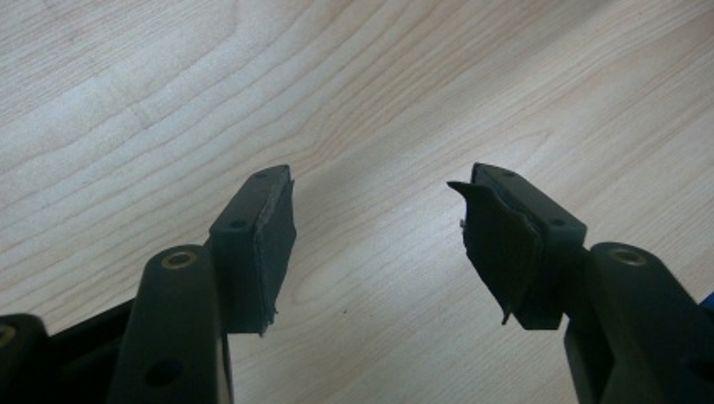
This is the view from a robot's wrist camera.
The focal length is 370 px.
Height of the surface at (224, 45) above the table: 0.0 cm
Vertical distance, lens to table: 17.0 cm
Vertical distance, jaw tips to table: 6.4 cm
